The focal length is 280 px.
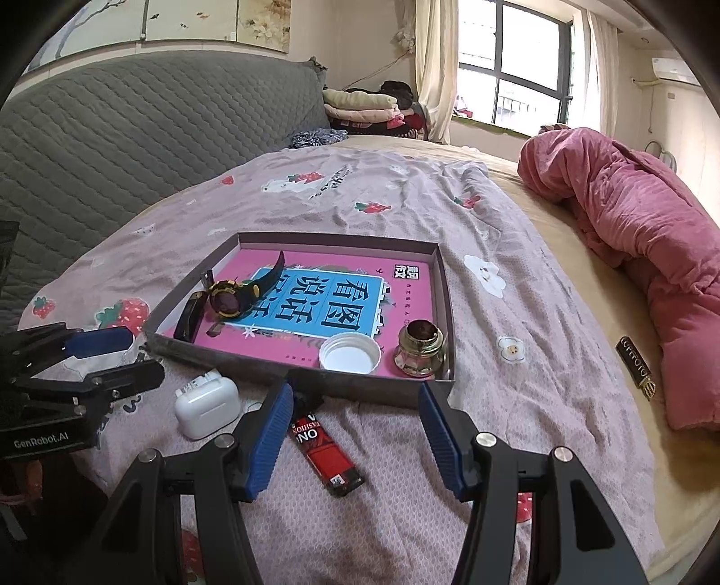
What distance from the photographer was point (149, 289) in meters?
0.323

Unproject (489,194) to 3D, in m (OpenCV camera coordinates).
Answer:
(0.311, -0.283, 0.553)

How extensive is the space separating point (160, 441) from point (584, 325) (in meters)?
0.500

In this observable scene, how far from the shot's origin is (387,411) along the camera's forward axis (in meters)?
0.206

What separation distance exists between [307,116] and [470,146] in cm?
176.9

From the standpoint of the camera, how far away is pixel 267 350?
0.812ft

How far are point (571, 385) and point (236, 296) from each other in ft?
1.186

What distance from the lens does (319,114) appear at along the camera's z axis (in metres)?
1.436

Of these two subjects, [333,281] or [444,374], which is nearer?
[444,374]

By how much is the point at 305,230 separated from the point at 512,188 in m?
0.760

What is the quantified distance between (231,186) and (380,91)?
89.17 inches

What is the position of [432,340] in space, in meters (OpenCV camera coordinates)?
(0.059, 0.020, 0.210)

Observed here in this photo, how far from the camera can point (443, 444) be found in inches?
3.17

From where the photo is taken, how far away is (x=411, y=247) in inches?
14.24

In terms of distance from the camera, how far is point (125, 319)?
0.873ft

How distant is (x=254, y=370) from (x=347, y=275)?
0.178 meters

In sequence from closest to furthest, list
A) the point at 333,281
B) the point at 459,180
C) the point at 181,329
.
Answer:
1. the point at 181,329
2. the point at 333,281
3. the point at 459,180

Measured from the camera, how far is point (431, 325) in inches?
8.69

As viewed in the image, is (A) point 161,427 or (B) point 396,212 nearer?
(A) point 161,427

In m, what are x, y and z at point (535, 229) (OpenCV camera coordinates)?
(0.407, -0.196, 0.517)

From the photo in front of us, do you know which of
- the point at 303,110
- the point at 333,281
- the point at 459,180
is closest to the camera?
the point at 333,281

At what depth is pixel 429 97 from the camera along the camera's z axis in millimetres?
1842

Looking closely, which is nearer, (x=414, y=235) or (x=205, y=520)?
(x=205, y=520)
